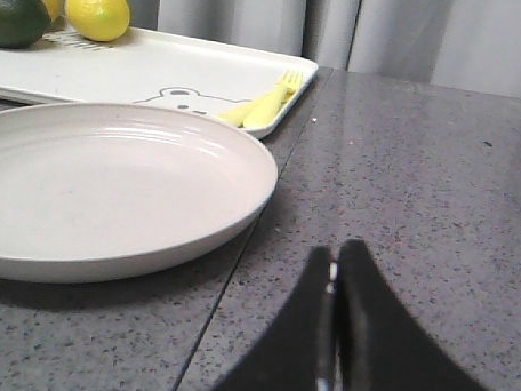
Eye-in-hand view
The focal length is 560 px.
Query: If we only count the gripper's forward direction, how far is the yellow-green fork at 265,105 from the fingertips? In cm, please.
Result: The along-axis distance from the fingertips to the yellow-green fork at 265,105 works out to 37.5 centimeters.
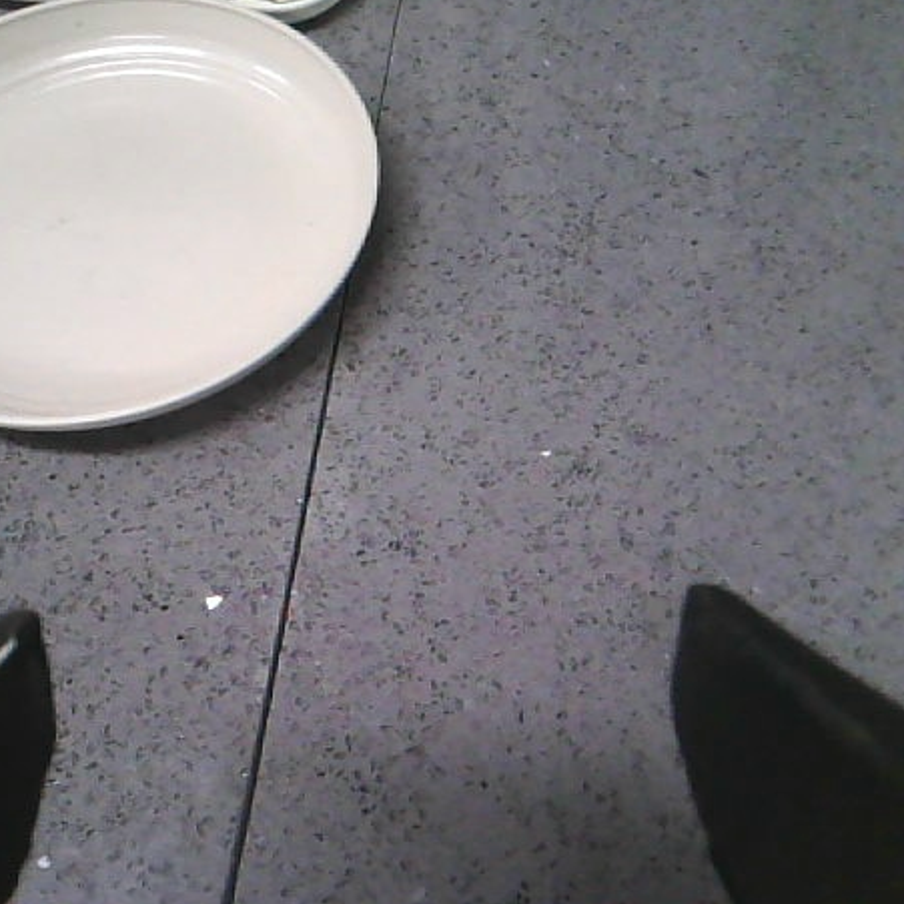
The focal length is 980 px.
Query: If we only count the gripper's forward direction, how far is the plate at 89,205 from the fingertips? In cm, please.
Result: The along-axis distance from the fingertips to the plate at 89,205 works out to 27.0 centimeters.
